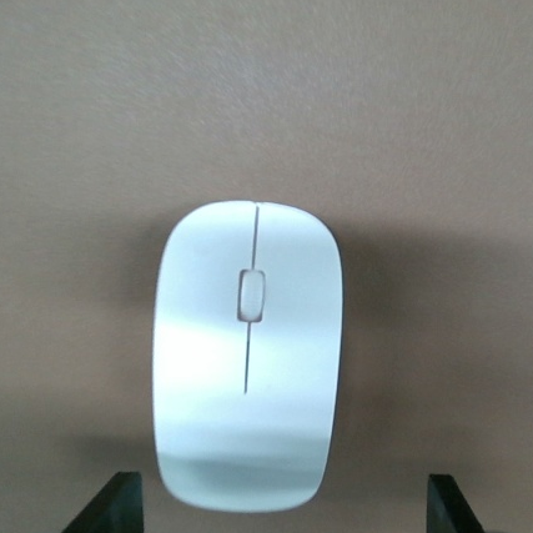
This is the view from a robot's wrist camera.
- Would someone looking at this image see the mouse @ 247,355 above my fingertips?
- yes
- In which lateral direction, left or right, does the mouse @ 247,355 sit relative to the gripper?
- left
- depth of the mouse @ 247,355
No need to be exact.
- about 150 mm
